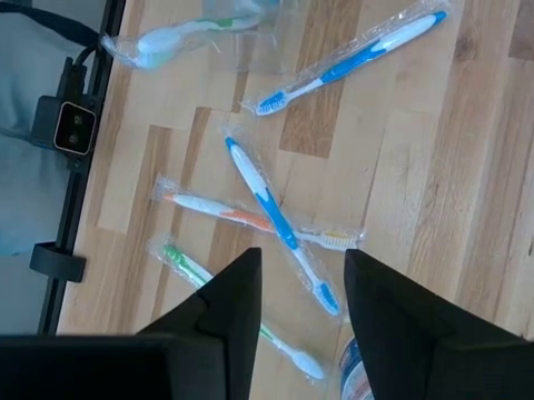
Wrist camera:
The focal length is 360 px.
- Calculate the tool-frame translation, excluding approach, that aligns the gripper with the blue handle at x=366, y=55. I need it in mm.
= right 75 / up 65
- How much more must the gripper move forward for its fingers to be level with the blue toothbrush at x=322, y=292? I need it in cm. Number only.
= 17.6
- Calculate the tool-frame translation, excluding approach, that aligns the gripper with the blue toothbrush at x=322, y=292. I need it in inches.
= right 1.4 / down 5.2
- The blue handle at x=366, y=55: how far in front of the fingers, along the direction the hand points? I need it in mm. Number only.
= 247
